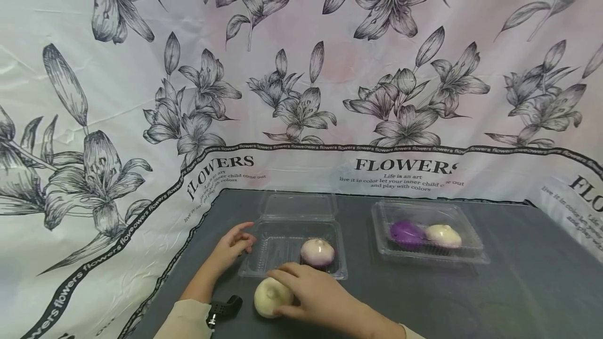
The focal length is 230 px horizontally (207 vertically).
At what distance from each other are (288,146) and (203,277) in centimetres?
43.1

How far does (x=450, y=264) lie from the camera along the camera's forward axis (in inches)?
21.18

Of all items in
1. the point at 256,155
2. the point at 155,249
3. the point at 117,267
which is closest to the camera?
the point at 117,267

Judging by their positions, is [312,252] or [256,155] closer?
[312,252]

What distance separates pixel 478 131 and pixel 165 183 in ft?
2.584

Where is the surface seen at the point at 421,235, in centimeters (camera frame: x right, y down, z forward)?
(31.2, 18.2, 57.2)

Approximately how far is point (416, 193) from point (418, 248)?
0.721 ft

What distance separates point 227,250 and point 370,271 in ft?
1.080

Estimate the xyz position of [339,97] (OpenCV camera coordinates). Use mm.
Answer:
(112, -214, 606)

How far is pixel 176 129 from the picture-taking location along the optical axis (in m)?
0.509

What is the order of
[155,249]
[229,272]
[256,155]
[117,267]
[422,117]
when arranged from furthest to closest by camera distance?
[256,155] > [422,117] > [229,272] > [155,249] > [117,267]

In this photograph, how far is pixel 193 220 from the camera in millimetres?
620

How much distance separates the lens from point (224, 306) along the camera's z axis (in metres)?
0.448

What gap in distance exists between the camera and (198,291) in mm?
446

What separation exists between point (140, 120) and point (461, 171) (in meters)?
0.807

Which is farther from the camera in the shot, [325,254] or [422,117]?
[422,117]

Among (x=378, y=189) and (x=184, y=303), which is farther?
(x=378, y=189)

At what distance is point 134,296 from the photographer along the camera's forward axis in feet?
1.336

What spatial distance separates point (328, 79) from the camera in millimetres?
580

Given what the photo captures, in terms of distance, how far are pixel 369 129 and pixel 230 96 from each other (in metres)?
0.389

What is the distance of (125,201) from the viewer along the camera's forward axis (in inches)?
14.68

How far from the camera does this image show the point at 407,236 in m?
0.562

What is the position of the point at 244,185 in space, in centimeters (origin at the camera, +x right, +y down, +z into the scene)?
(-18.0, 5.7, 78.9)
